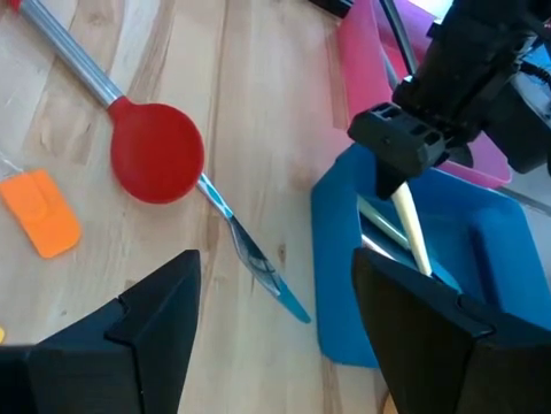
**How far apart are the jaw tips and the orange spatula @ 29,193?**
210 millimetres

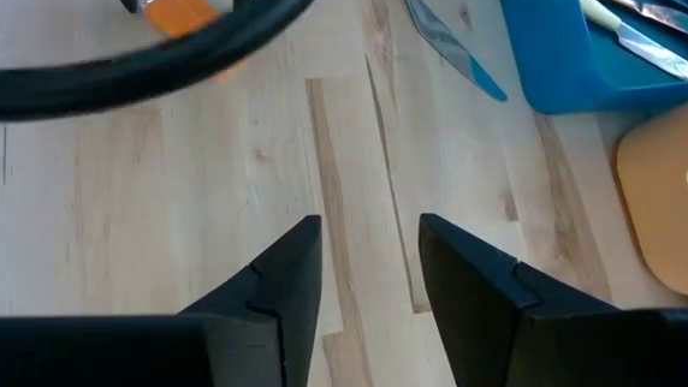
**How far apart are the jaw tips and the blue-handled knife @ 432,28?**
216 millimetres

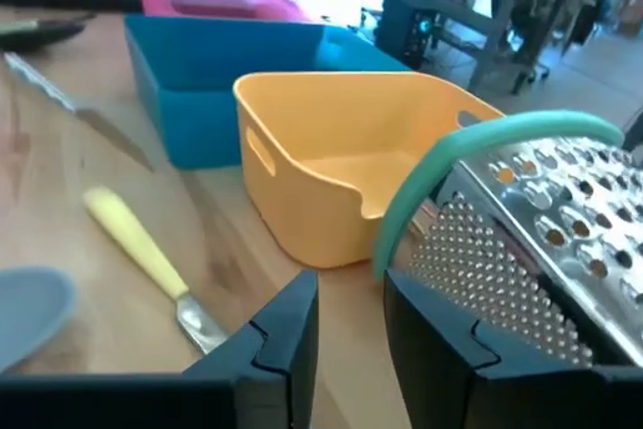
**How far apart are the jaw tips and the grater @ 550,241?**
96 millimetres

